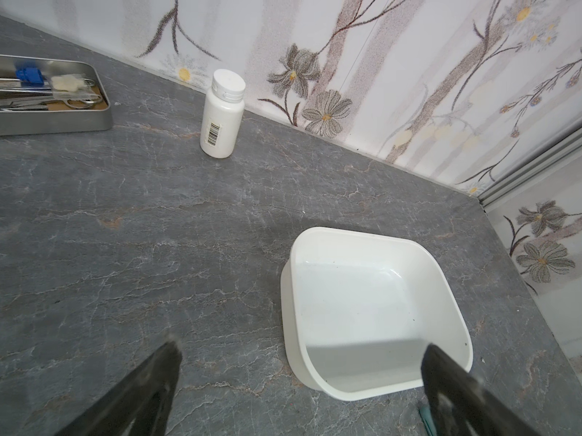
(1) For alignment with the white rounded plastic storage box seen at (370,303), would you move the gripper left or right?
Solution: Right
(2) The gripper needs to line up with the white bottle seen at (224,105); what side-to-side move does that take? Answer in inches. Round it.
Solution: Left: 4 in
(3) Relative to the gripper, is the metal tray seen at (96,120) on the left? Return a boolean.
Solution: True
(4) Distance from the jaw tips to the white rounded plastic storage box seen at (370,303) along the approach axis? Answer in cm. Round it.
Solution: 19 cm
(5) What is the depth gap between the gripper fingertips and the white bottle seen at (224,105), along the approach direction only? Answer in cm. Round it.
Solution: 27 cm
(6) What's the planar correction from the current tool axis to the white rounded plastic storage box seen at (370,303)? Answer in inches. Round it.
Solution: Right: 4 in, then down: 7 in
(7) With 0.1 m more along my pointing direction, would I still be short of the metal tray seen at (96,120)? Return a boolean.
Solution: True
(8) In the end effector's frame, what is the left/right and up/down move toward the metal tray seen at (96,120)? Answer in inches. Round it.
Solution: Left: 10 in, then up: 2 in
